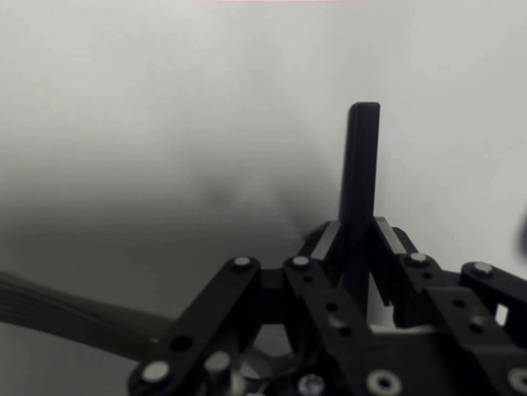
### distance from camera to the black-handled utensil at pixel [363, 148]?
[1] 61.1 centimetres
[2] 16.3 centimetres
[3] 31.6 centimetres
[2] 16.3 centimetres

### I'd like the real length of the black-handled utensil at pixel [363, 148], please.
[1] 5.8 centimetres
[2] 1.2 centimetres
[3] 12.6 centimetres
[4] 2.6 centimetres
[1] 5.8 centimetres

### Teleop here, how wide is the black-handled utensil at pixel [363, 148] so I can set the jaws?
1.4 centimetres

